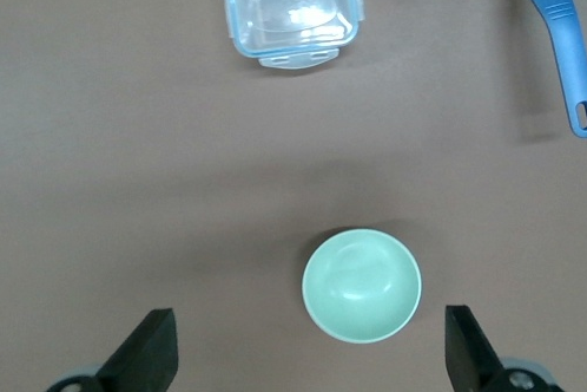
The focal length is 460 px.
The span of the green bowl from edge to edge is 13.3 cm.
